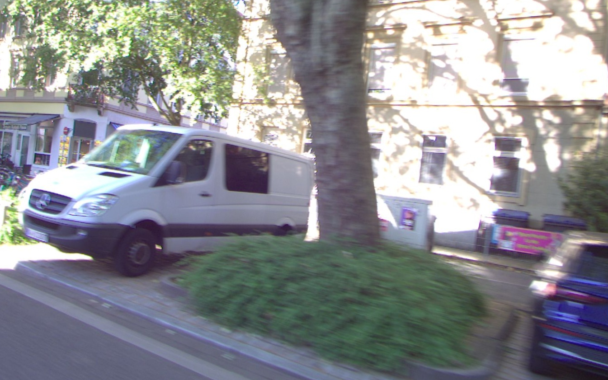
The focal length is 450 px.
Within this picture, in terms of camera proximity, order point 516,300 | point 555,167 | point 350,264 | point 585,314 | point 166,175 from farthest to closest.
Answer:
point 555,167 > point 516,300 > point 166,175 > point 350,264 > point 585,314

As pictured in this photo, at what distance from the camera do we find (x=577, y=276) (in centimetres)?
410

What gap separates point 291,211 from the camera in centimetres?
945

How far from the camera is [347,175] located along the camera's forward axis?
5.56m

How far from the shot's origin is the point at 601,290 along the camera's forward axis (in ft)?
12.7

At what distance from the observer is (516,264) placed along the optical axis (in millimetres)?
12670

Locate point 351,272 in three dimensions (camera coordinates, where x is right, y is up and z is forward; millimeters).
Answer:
(510, -849, 4813)

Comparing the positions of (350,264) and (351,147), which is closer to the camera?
(350,264)

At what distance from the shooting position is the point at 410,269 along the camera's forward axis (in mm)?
4662

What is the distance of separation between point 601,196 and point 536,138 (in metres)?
4.32

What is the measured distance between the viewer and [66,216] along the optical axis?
5641 millimetres

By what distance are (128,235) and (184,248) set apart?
3.61 ft

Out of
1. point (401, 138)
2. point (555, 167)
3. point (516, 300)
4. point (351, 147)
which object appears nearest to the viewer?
point (351, 147)

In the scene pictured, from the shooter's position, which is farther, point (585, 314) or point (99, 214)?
point (99, 214)

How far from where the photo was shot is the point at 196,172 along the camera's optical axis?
7493 mm

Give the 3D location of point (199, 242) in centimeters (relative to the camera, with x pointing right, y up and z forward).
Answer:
(-171, -83, 719)

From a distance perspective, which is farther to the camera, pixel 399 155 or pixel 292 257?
pixel 399 155

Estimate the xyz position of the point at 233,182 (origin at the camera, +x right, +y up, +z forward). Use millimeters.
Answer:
(-1252, 130, 7802)

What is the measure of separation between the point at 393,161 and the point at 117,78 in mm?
15454

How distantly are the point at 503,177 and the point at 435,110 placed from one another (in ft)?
10.7

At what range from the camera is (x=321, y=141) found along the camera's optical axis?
5583 mm

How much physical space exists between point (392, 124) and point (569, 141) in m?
5.78

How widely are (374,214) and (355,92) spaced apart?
4.95 ft
